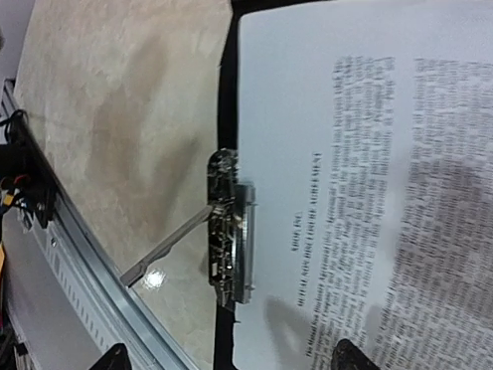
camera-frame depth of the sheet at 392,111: 12.6 centimetres
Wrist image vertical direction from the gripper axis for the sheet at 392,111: Up
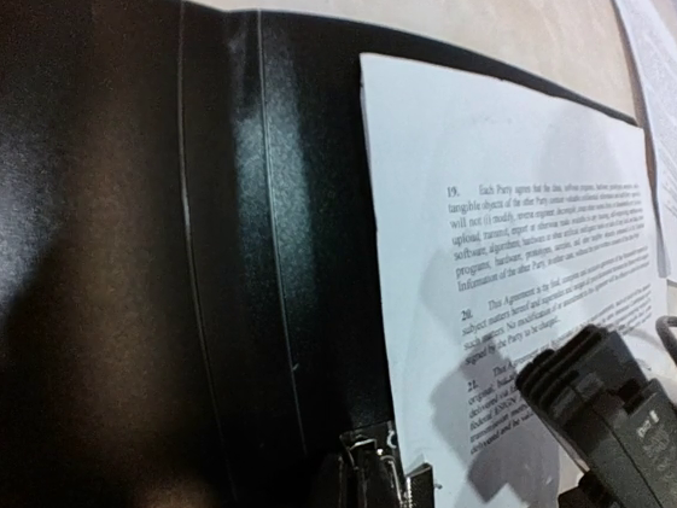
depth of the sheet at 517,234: 13.1 centimetres
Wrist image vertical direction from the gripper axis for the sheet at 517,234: Up
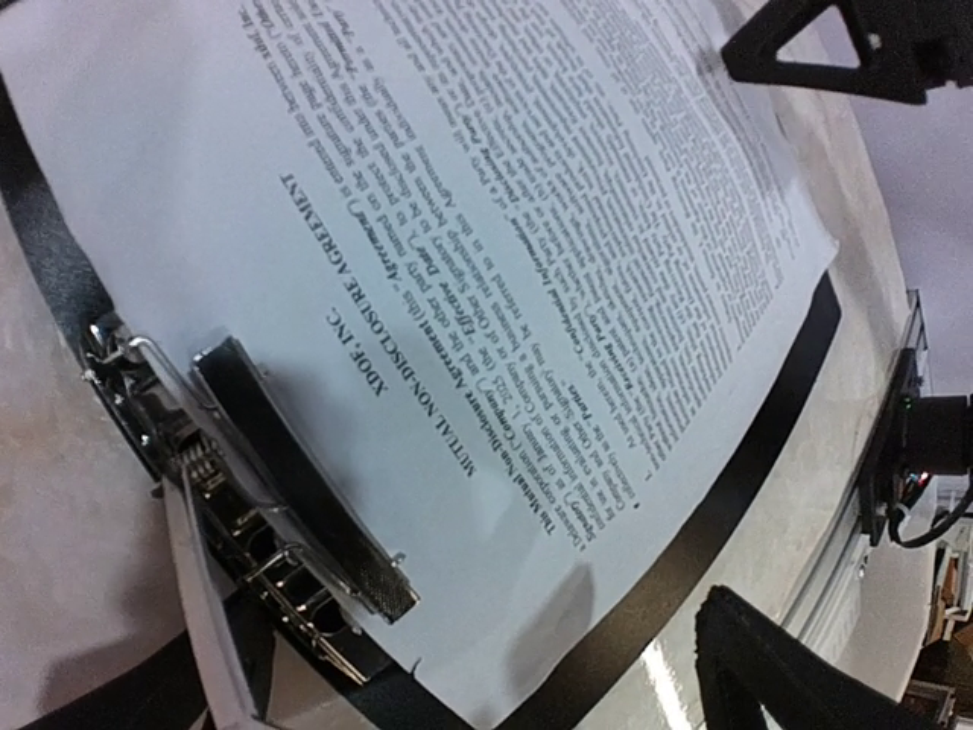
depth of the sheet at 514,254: 12.7 centimetres
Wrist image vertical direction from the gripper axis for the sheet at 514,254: Up
